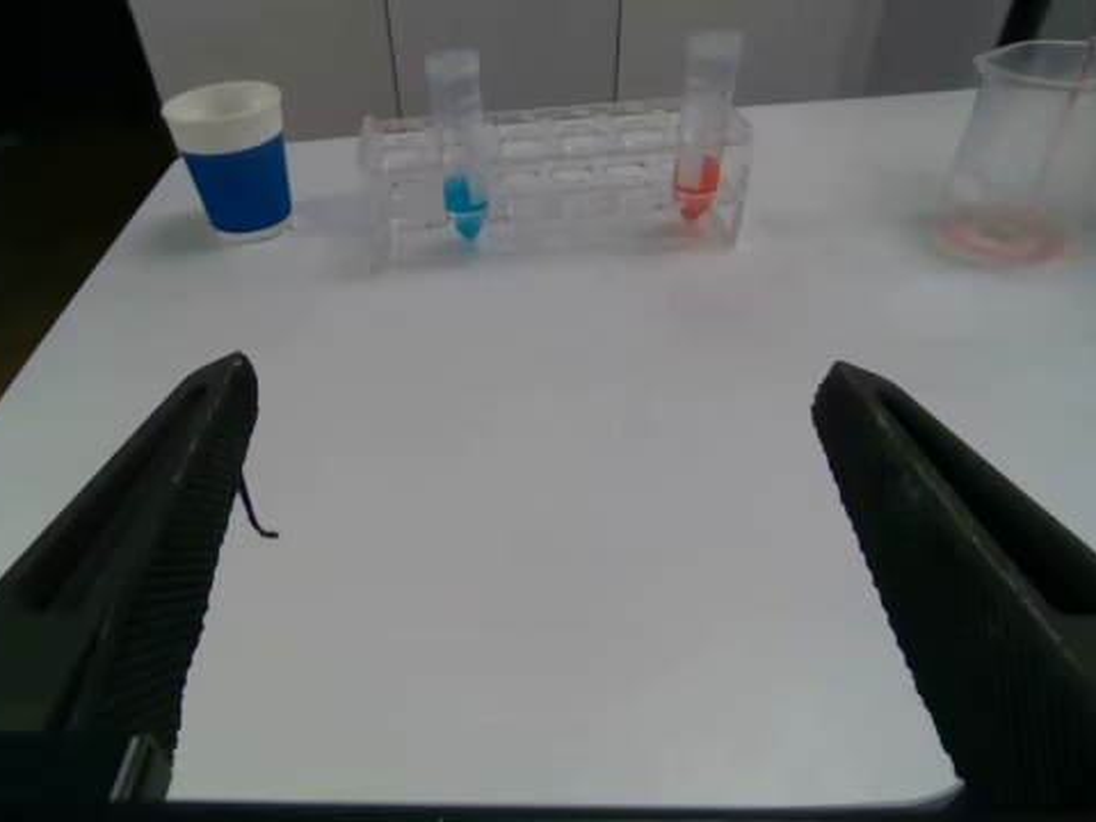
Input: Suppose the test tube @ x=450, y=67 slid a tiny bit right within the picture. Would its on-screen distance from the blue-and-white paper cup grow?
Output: yes
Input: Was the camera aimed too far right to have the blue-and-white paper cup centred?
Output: yes
